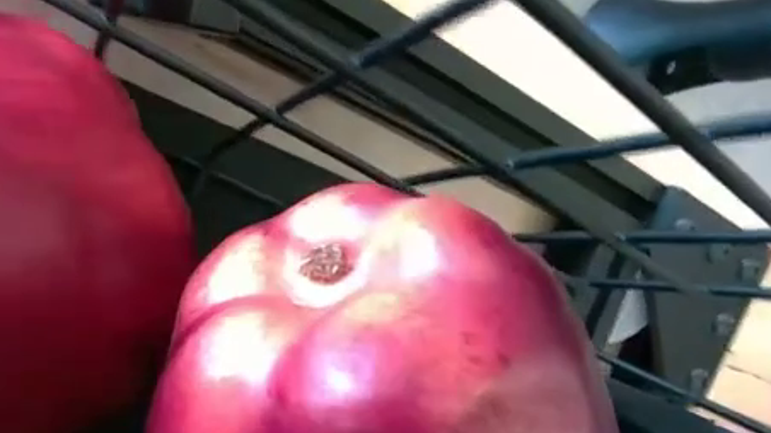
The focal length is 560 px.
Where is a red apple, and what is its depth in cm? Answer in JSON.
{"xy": [391, 415], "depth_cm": 5.7}
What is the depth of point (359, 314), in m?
0.065
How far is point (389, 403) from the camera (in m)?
0.058
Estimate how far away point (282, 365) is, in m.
0.063
